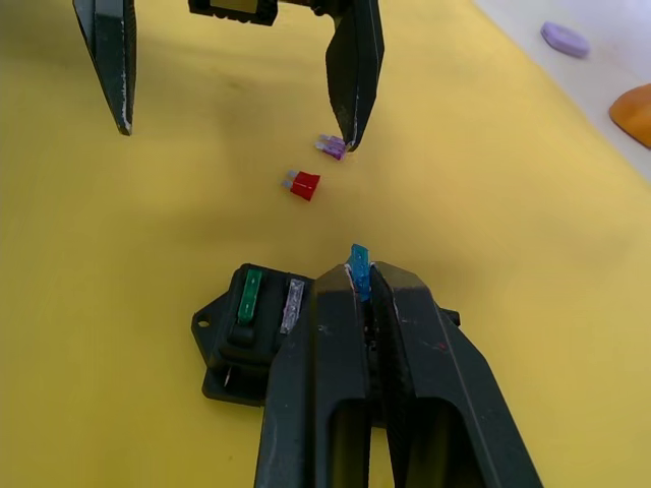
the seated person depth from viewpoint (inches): no seated person in this image
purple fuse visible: yes
